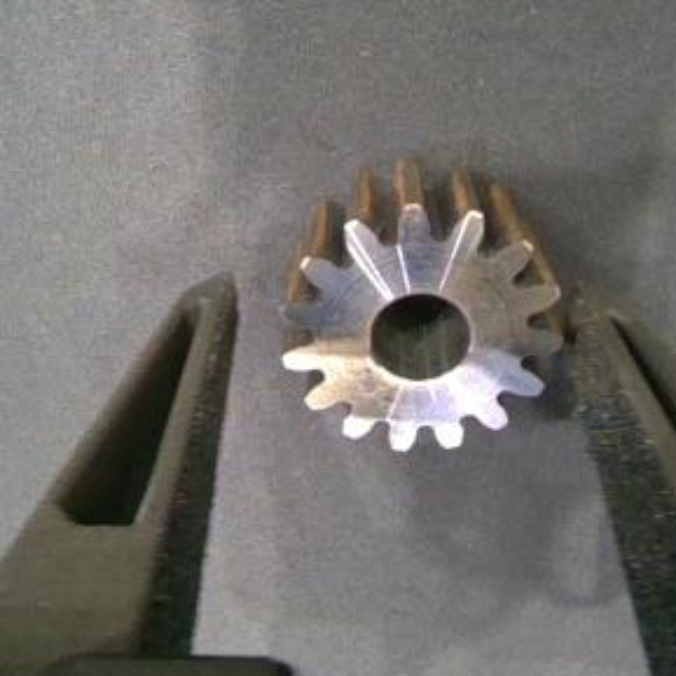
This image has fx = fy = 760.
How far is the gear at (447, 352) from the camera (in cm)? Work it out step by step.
True size ≈ 3.8 cm
Endpoints: (344, 244), (507, 415)
Size in pixels = √((507 − 344)² + (415 − 244)²) = 236 px
Depth = focal length × true size / size in pixels = 760 × 3.8 / 236 = 12.2 cm
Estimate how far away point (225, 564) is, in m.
0.177
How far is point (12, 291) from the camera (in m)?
0.146
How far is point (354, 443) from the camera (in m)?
0.159
